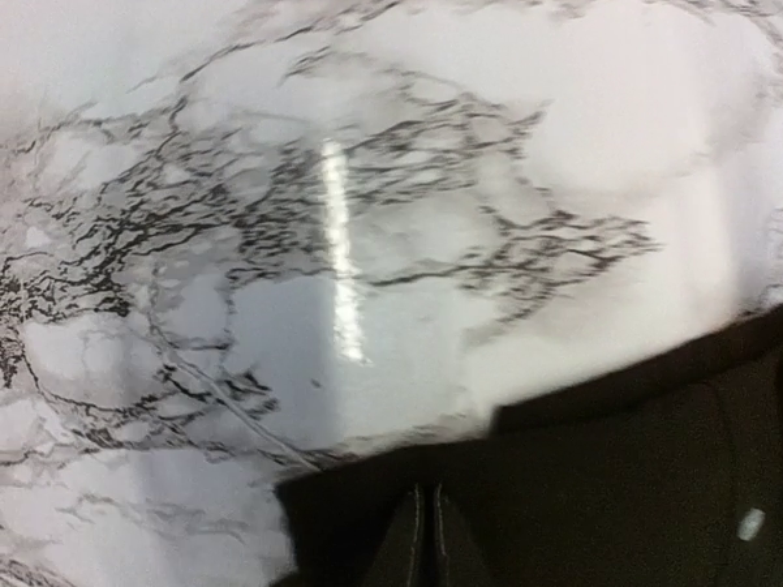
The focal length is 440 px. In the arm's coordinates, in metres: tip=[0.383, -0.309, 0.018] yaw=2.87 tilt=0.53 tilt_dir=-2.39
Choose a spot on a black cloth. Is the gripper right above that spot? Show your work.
Black cloth: at (632, 476)
Spot straight below the gripper: (415, 490)
Offset right in the image ≈ 0.067 m
Offset up in the image ≈ -0.007 m (as if seen from straight overhead; perspective puts the point's pixel above the landing spot)
Image right, in the arm's axes = (cos(yaw), sin(yaw)) = (cos(2.87), sin(2.87)) = (-0.963, 0.268)
Image up, in the arm's axes = (-sin(yaw), cos(yaw)) = (-0.268, -0.963)
Move = offset right × image right + offset up × image up = 0.067 × (-0.963, 0.268) + (-0.007) × (-0.268, -0.963) = (-0.063, 0.025) m
Goal = tip + move = (0.383, -0.309) + (-0.063, 0.025) = (0.320, -0.284) m
Distance to move = √((-0.063)² + 0.025²) = 0.068 m
Lined up (within 0.02 m)? 0.068 ≥ 0.02, so no
